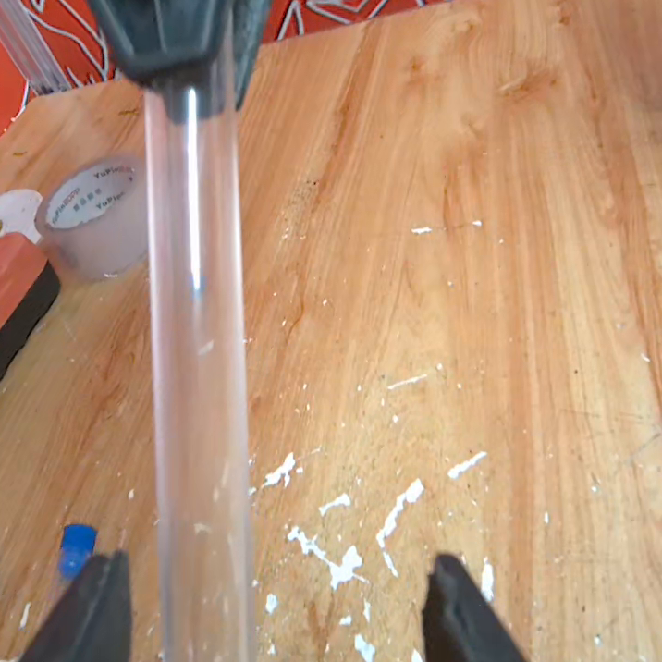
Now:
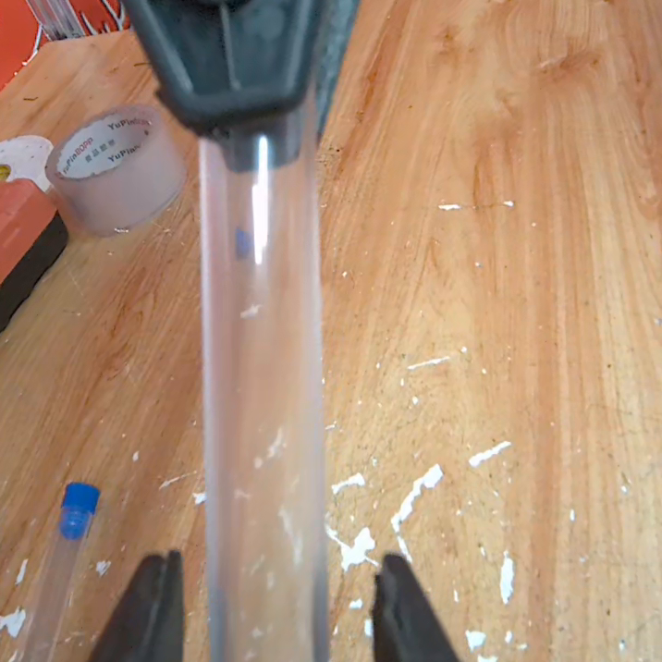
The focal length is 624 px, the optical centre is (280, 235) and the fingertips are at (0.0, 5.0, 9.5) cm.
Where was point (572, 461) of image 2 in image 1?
[545, 466]
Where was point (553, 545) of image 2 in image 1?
[529, 548]
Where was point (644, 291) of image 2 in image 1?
[606, 298]
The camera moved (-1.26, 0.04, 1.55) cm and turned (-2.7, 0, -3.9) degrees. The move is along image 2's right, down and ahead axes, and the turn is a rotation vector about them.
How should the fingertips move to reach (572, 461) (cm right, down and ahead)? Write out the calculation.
Match in image 1: (545, 466)
Lens distortion: small
With the camera's turn undone = (545, 466) rotated by (2.7, 0, 3.9) degrees = (526, 450)
Parallax in x = 526 - 572 = -46 px
Pixels from centre = 526 - 280 = 246 px
Depth = (focal length × move right - pixels from centre × move ahead) / parallax = (624 × (-1.26) - 246 × 1.55) / (-46) = (-786.24 - 381.3) / (-46) = -1167.54 / (-46) = 25.4 cm
Right of the camera ≈ 11.9 cm
Down from the camera ≈ 8.7 cm
Offset = (right, down, depth) - fingertips = (11.9, 8.7, 25.4) - (0.0, 5.0, 9.5) = (11.9, 3.7, 15.9) cm
Between the fingers? no
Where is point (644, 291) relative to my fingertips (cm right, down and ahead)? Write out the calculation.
Match in image 1: (606, 298)
Lens distortion: small
With the camera's turn undone = (606, 298) rotated by (2.7, 0, 3.9) degrees = (601, 290)
Parallax in x = 601 - 644 = -43 px
Pixels from centre = 601 - 280 = 321 px
Depth = (focal length × move right - pixels from centre × move ahead) / parallax = (624 × (-1.26) - 321 × 1.55) / (-43) = (-786.24 - 497.55) / (-43) = -1283.79 / (-43) = 29.9 cm
Right of the camera ≈ 17.5 cm
Down from the camera ≈ 2.5 cm
Offset = (right, down, depth) - fingertips = (17.5, 2.5, 29.9) - (0.0, 5.0, 9.5) = (17.5, -2.5, 20.4) cm
Between the fingers? no
